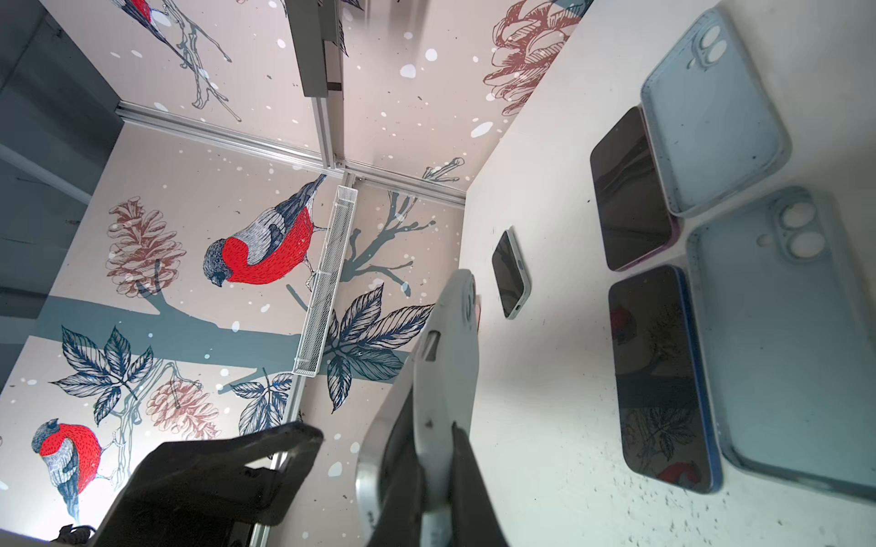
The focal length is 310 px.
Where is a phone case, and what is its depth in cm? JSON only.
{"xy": [716, 131], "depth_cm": 23.2}
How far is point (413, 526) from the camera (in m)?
0.062
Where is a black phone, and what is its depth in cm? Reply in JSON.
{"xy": [637, 223], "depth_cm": 28.3}
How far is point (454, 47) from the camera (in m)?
0.556
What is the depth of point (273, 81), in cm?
68.1
